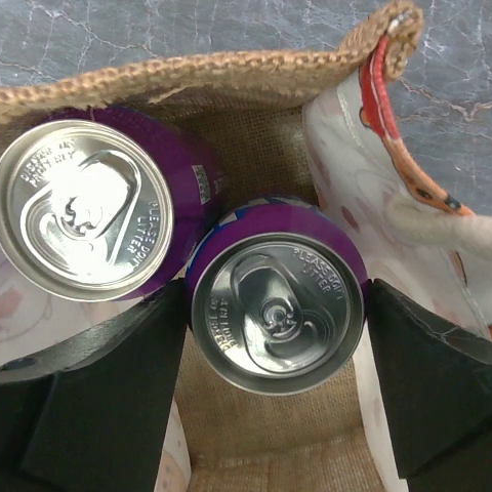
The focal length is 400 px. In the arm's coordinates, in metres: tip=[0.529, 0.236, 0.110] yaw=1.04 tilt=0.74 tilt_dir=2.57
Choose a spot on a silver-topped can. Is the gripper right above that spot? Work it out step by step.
Silver-topped can: pixel (277, 277)
Going straight down, the gripper lands at: (275, 292)
Offset right in the image ≈ 0.000 m
Offset up in the image ≈ 0.012 m
Image right, in the arm's axes = (cos(yaw), sin(yaw)) = (cos(1.04), sin(1.04)) = (0.506, 0.862)
Image up, in the arm's axes = (-sin(yaw), cos(yaw)) = (-0.862, 0.506)
Move = offset right * image right + offset up * image up = 0.000 * (0.506, 0.862) + 0.012 * (-0.862, 0.506) = (-0.010, 0.006) m
Target = tip + move = (0.529, 0.236) + (-0.010, 0.006) = (0.519, 0.242) m
Distance to move = sqrt((-0.010)^2 + 0.006^2) = 0.012 m
Lined up (within 0.02 m)? 0.012 < 0.02, so yes
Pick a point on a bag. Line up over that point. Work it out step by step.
Bag: pixel (323, 438)
Going straight down, the gripper lands at: (275, 292)
Offset right in the image ≈ 0.034 m
Offset up in the image ≈ -0.126 m
Image right, in the arm's axes = (cos(yaw), sin(yaw)) = (cos(1.04), sin(1.04)) = (0.506, 0.862)
Image up, in the arm's axes = (-sin(yaw), cos(yaw)) = (-0.862, 0.506)
Move = offset right * image right + offset up * image up = 0.034 * (0.506, 0.862) + (-0.126) * (-0.862, 0.506) = (0.126, -0.034) m
Target = tip + move = (0.529, 0.236) + (0.126, -0.034) = (0.655, 0.202) m
Distance to move = sqrt(0.126^2 + (-0.034)^2) = 0.131 m
Lined up already (within 0.02 m)? 0.131 >= 0.02, so no
